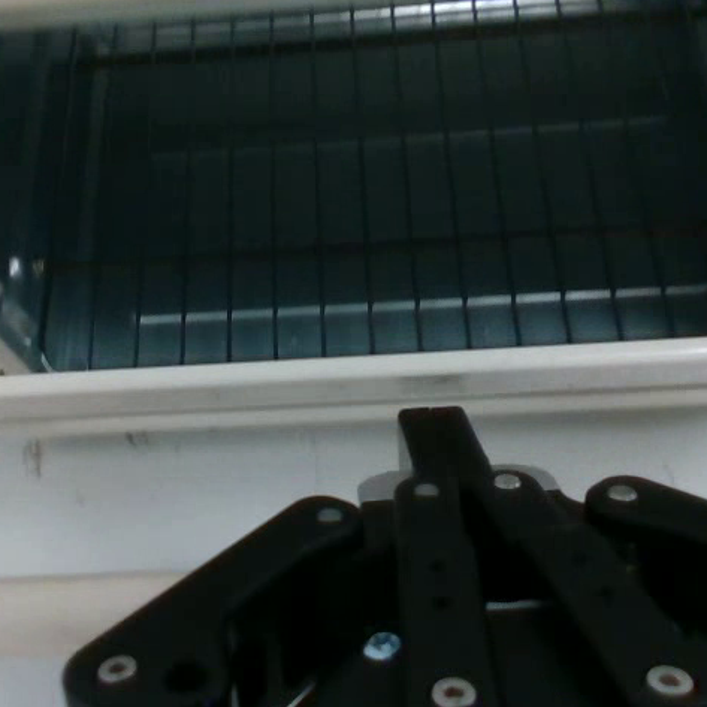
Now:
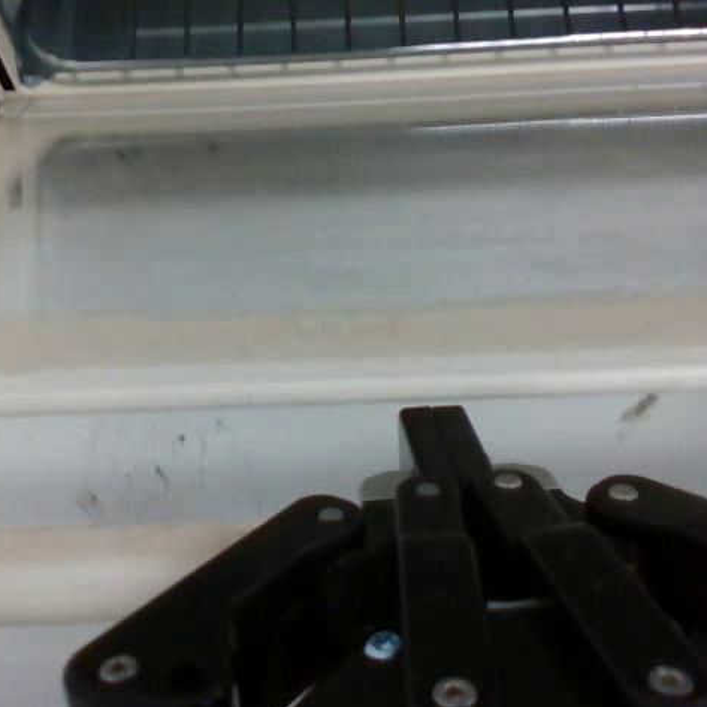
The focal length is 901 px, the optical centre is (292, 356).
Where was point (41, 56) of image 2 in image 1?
[54, 368]
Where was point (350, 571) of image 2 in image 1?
moved
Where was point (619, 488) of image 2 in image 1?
on the gripper
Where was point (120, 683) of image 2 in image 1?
on the gripper
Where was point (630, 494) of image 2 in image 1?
on the gripper
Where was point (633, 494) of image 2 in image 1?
on the gripper
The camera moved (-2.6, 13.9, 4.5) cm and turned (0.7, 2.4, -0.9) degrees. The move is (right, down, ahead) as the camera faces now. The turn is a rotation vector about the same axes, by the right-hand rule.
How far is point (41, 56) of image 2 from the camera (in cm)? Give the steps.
Same point in image 1: (54, 368)
Lens distortion: small
Corrected for the turn = (54, 368) rotated by (-0.7, -2.4, 0.9) degrees = (13, 375)
Disparity in y = 375 - 56 = 319 px
Pixels from centre = 375 - 356 = 19 px
Depth = (focal length * move down - pixels from centre * move ahead) / disparity = (901 * 13.9 - 19 * 4.5) / 319 = (12523.9 - 85.5) / 319 = 12438.4 / 319 = 39.0 cm
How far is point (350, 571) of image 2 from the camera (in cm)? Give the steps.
Same point in image 1: it moved, so can't triangulate
Depth ~ 13.5 cm
